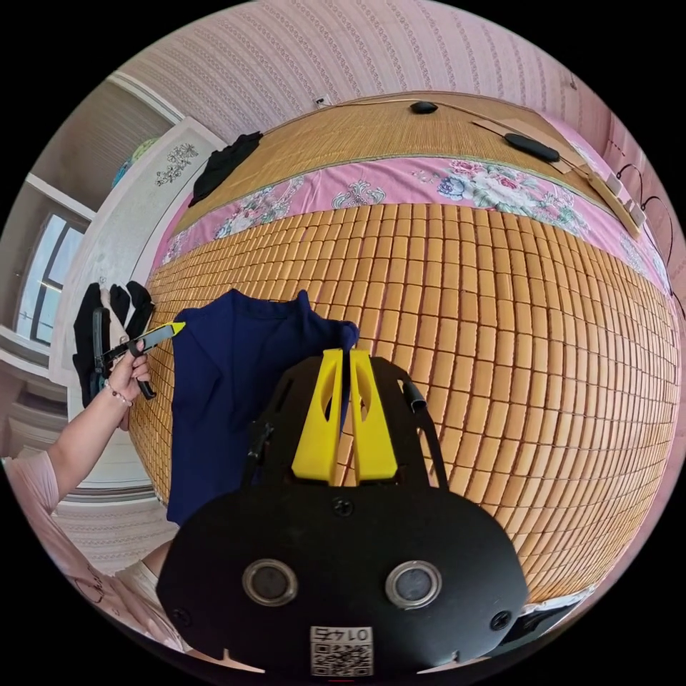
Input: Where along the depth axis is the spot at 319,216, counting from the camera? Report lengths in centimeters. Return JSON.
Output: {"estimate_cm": 32.2}
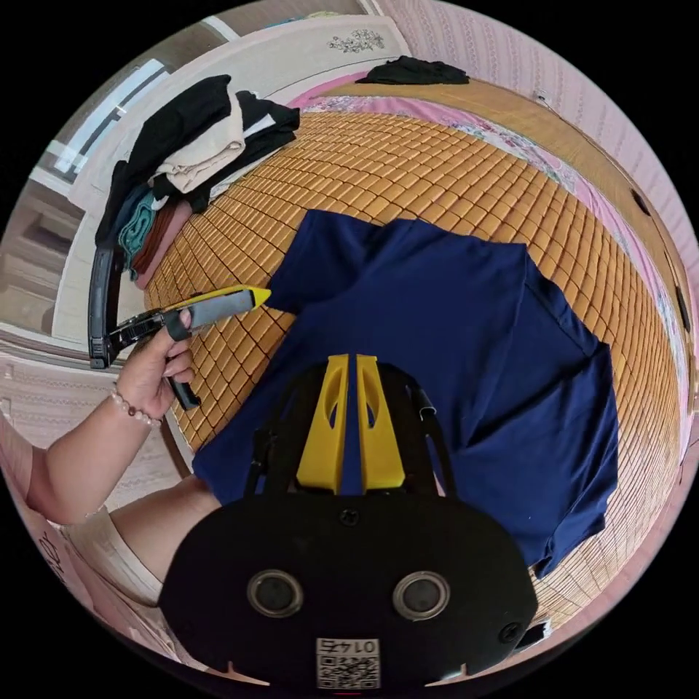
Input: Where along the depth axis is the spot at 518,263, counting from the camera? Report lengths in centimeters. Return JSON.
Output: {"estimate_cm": 19.0}
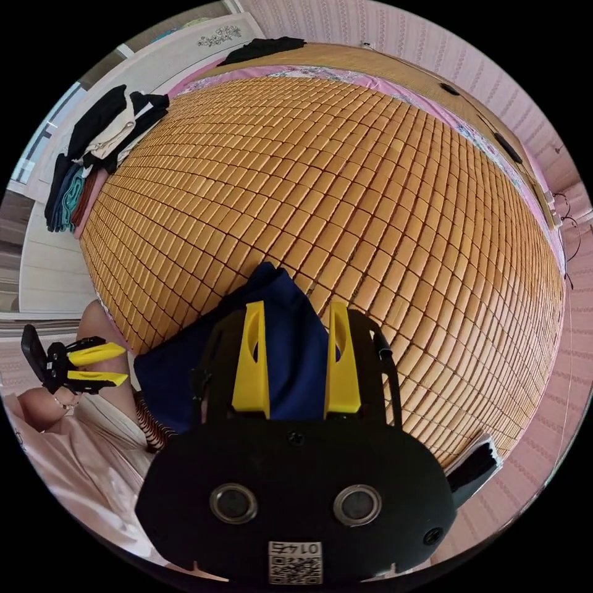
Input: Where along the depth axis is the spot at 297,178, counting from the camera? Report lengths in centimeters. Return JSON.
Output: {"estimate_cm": 21.3}
